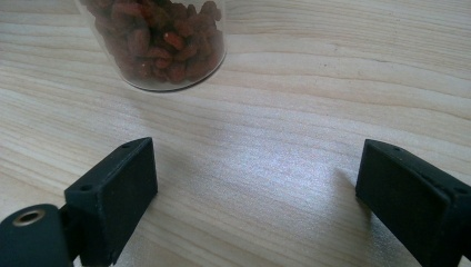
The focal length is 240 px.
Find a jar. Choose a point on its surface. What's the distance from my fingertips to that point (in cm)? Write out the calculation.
Where the fingertips would meet: pixel (254, 147), depth ≈ 11.2 cm
Jar: pixel (159, 36), depth ≈ 9.8 cm
Ahead = object depth - fingertip depth = 9.8 - 11.2 = -1.4 cm
Right of the fingertips ≈ -4.0 cm
Down from the fingertips ≈ -4.6 cm
Total distance = sqrt(ahead^2 + right^2 + down^2) = sqrt((-1.4)^2 + (-4.0)^2 + (-4.6)^2) = 6.3 cm
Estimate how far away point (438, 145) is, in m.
0.110
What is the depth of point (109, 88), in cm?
12.5
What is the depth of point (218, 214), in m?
0.095
